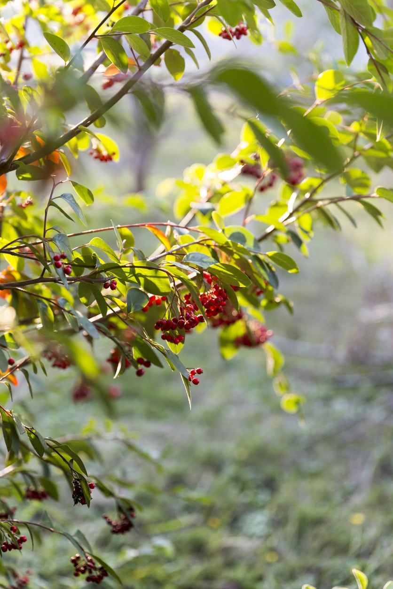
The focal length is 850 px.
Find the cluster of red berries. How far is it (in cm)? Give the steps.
Pixel: (254, 335)
Opposite edges: (235, 344), (270, 329)
Size in pixels = √((270 − 235)² + (344 − 329)²) = 38 px
Real size ≈ 4.7 cm
Depth = focal length × real size ÷ size in pixels = 850 × 4.7 ÷ 38 = 105.1 cm
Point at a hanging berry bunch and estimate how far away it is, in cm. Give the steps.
Pixel: (88, 569)
Opposite edges: (71, 558), (103, 578)
Size in pixels = √((103 − 71)² + (578 − 558)²) = 38 px
Real size ≈ 3.8 cm
Depth = focal length × real size ÷ size in pixels = 850 × 3.8 ÷ 38 = 85.0 cm
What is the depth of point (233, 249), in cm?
80.9
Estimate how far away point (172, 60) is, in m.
0.824
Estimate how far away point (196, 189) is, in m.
1.078
